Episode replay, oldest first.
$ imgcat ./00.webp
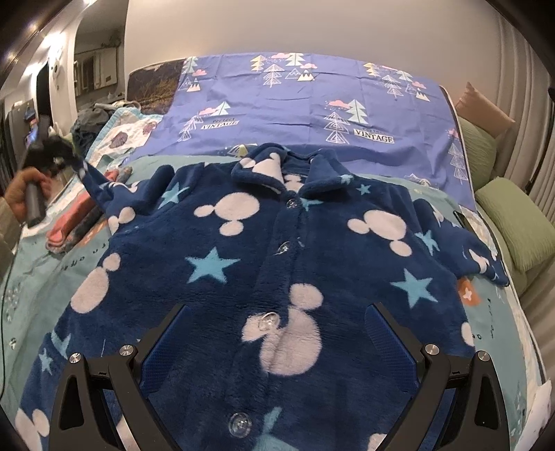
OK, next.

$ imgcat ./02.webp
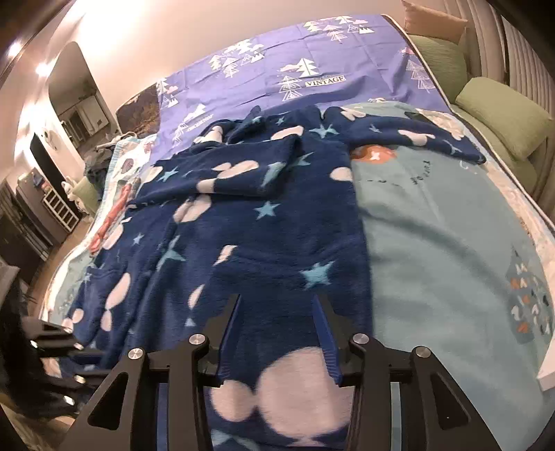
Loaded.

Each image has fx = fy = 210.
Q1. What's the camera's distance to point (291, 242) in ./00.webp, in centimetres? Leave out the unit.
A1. 21.6

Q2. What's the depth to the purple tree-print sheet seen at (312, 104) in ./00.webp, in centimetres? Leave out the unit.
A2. 71.4

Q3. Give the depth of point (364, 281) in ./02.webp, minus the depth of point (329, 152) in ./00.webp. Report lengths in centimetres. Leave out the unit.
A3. -21.4

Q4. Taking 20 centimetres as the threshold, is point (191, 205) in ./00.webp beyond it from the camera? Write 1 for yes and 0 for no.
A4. 1

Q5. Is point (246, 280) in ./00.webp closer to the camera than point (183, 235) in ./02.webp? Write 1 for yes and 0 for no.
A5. 1

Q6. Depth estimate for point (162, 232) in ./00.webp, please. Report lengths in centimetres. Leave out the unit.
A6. 22.4

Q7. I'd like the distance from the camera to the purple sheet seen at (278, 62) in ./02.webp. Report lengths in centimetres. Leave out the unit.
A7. 73.8

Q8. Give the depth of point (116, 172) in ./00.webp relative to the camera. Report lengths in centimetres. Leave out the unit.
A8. 45.1

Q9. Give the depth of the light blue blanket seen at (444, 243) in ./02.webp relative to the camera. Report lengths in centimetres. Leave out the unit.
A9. 15.5

